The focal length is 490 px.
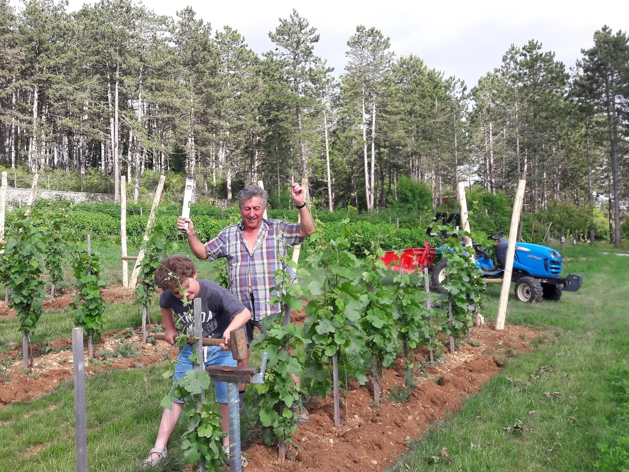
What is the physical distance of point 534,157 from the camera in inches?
1479

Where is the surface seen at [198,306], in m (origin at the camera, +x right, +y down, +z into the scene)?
(-0.63, 0.38, 2.61)

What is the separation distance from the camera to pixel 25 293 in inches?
207

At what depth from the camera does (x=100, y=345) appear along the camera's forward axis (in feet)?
20.4

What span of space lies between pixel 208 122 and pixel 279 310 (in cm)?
3170

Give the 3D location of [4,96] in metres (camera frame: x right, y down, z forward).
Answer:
(-23.25, -10.48, 35.28)

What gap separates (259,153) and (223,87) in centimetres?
673

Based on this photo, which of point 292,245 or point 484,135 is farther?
point 484,135

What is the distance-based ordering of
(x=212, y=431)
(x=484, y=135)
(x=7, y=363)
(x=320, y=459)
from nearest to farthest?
1. (x=212, y=431)
2. (x=320, y=459)
3. (x=7, y=363)
4. (x=484, y=135)

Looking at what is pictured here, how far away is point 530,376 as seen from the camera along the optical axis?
5337 mm

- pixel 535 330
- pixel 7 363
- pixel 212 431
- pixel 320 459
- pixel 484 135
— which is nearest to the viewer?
pixel 212 431

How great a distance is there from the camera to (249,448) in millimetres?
3445

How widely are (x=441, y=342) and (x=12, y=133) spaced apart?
43.7 meters

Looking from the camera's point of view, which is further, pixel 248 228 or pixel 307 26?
pixel 307 26

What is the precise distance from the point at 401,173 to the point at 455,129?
247 inches

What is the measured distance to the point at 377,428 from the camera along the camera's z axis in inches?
155

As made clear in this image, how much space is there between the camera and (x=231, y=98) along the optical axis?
1333 inches

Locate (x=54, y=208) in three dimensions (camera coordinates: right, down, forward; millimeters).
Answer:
(-8203, -877, 14982)

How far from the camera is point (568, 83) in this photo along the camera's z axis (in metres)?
37.1

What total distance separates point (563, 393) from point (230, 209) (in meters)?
19.1

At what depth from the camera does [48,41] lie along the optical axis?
3678 centimetres

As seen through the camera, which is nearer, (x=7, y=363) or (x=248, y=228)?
(x=248, y=228)

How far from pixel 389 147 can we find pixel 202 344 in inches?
1415
